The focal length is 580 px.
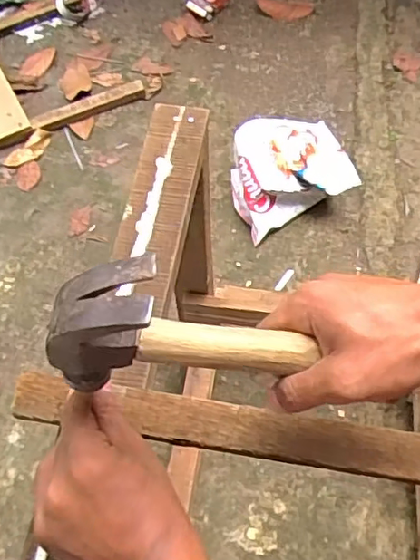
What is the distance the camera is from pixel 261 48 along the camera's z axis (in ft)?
4.35

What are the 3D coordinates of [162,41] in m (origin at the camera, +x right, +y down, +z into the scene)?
(-0.111, -0.562, 1.329)

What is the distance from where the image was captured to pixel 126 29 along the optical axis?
1354 millimetres

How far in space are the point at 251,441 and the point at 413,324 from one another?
165mm

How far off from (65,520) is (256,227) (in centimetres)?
80.4

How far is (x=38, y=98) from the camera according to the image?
1235 mm

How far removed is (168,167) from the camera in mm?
553

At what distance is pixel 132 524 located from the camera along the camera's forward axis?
1.118ft

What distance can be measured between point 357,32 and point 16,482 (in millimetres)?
1171

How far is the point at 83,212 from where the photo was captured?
111.5 cm

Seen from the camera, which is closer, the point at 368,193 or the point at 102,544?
the point at 102,544

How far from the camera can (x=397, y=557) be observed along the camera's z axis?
2.824 ft

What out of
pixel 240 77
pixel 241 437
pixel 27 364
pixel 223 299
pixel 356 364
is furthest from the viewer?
pixel 240 77

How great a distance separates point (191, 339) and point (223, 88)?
3.460ft

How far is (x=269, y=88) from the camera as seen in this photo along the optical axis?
4.189 feet

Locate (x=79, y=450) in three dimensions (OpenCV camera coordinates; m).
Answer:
(-0.074, 0.097, 0.341)

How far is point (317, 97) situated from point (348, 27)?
24.8 centimetres

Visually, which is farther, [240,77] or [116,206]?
[240,77]

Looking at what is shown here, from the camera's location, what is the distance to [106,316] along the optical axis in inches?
10.75

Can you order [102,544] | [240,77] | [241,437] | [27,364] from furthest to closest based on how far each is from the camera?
[240,77] → [27,364] → [241,437] → [102,544]

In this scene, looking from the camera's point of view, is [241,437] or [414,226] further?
[414,226]

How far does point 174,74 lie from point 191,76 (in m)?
0.04

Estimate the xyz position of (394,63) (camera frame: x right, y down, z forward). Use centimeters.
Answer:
(43.0, -50.5, 129.7)
